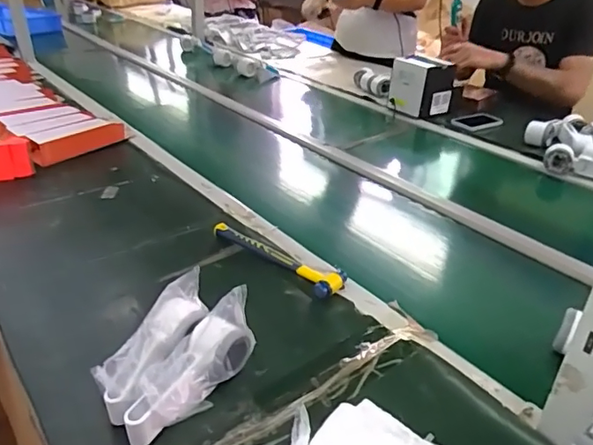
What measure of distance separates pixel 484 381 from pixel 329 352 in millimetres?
183

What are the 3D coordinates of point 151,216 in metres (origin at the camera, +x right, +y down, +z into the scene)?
(-0.258, -0.011, 0.910)

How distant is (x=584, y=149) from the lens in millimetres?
1143

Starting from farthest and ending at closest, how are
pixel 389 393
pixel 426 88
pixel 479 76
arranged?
1. pixel 479 76
2. pixel 426 88
3. pixel 389 393

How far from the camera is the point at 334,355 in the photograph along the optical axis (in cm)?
63.7

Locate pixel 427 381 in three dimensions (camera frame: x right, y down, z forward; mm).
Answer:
(148, 179, 587)

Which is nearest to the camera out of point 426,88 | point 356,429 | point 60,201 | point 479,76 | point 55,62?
point 356,429

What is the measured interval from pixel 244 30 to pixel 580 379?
1.947 m

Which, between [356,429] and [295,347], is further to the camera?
[295,347]

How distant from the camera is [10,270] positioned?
0.763m

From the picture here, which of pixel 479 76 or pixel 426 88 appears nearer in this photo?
pixel 426 88

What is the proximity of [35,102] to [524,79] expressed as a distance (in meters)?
1.336

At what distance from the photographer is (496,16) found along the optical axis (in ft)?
5.709

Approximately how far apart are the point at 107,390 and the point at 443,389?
0.359 m

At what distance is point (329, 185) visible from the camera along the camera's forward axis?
7.388ft

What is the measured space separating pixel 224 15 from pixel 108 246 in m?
1.787

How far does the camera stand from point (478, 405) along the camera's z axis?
1.832 ft

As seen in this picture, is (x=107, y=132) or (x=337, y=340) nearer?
(x=337, y=340)

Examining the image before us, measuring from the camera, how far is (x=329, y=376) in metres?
0.605

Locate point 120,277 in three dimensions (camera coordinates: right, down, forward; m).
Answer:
(-0.270, 0.084, 0.785)

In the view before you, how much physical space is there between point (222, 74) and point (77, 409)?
59.04 inches

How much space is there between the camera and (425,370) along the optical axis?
596 mm

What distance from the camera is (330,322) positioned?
69.0 centimetres
